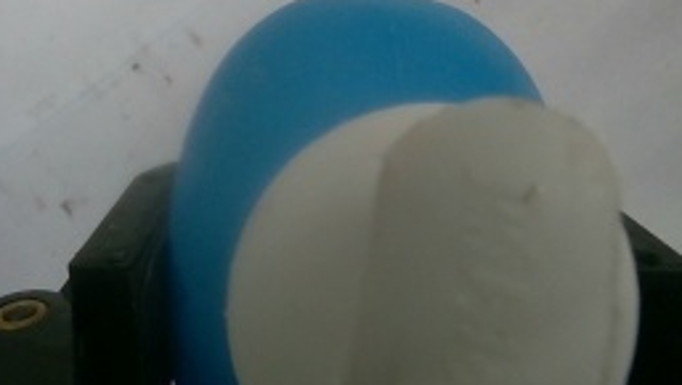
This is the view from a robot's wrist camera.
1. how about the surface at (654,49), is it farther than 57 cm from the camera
No.
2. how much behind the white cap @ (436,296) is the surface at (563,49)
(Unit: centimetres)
23 cm.
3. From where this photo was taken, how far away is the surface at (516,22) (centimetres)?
28 cm.
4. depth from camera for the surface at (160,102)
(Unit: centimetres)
27 cm.
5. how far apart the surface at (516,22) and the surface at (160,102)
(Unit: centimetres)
18 cm.
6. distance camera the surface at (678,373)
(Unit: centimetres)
8 cm.
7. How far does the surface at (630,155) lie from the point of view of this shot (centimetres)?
29 cm.
